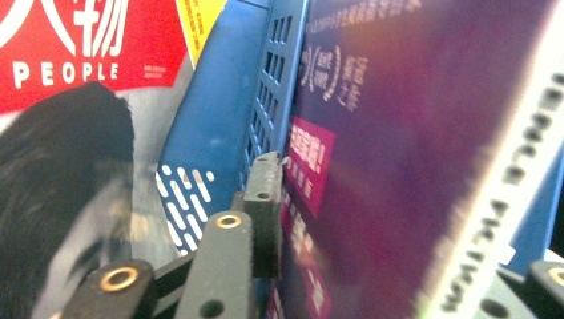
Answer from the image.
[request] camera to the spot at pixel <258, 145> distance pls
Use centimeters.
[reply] 16.1 centimetres
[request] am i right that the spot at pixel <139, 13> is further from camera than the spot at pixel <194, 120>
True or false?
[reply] false
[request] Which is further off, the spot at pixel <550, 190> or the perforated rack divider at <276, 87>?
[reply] the spot at pixel <550, 190>
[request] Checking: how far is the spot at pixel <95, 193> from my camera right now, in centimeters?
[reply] 11.7 centimetres
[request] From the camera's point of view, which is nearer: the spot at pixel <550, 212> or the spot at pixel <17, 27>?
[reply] the spot at pixel <17, 27>
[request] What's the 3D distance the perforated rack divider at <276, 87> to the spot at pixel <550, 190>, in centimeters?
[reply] 16.9 centimetres
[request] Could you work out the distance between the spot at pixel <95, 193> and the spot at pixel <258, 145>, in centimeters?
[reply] 8.0 centimetres
